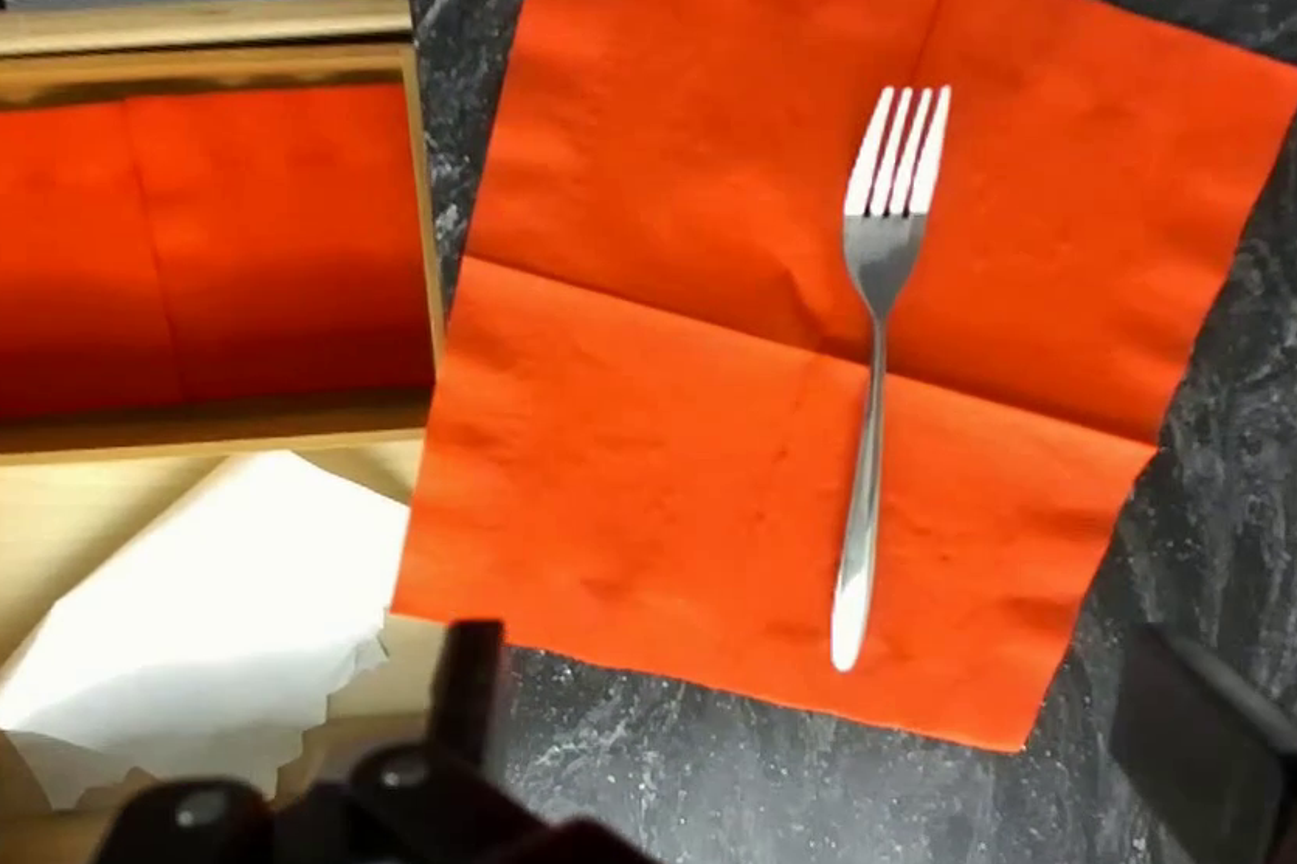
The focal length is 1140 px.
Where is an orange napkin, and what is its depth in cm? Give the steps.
Pixel: (629, 503)
Edges: (469, 246), (1165, 404)
Size in pixels = √((1165 - 469)² + (404 - 246)²) = 714 px
Physical size ≈ 23.8 cm
Depth = focal length · physical size / size in pixels = 1140 · 23.8 / 714 = 38.0 cm
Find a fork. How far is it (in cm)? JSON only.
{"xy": [889, 188], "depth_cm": 35.5}
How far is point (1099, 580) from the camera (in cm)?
40.9
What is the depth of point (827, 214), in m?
0.36
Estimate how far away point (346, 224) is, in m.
0.49
